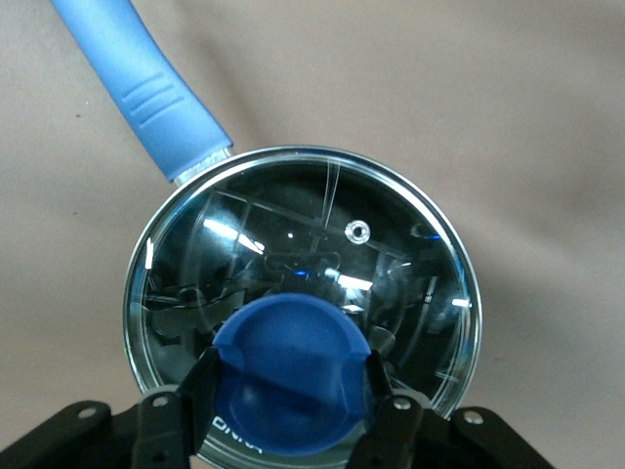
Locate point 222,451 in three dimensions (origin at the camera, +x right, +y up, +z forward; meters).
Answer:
(-0.045, -0.103, 0.181)

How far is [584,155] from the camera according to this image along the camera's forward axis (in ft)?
0.85

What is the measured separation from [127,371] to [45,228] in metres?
0.12

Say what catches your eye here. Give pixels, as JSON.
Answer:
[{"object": "glass lid", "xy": [302, 244]}]

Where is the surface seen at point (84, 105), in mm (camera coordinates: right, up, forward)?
(-158, 92, 257)

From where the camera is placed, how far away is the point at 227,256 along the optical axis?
17.5 cm

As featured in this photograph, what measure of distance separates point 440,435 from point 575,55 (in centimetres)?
26.6

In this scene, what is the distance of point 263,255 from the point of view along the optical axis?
0.573 ft

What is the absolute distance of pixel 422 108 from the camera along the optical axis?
25.5 centimetres

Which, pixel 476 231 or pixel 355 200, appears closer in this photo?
pixel 355 200

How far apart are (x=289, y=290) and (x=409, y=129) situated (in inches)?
5.87

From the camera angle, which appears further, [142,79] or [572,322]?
[572,322]

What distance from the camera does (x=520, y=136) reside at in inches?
10.14

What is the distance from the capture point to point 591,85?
9.94 inches

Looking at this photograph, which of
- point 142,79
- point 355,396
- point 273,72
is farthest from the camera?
point 273,72

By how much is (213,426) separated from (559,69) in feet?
0.99

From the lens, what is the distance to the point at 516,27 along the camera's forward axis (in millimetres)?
248

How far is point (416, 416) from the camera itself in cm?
10.9
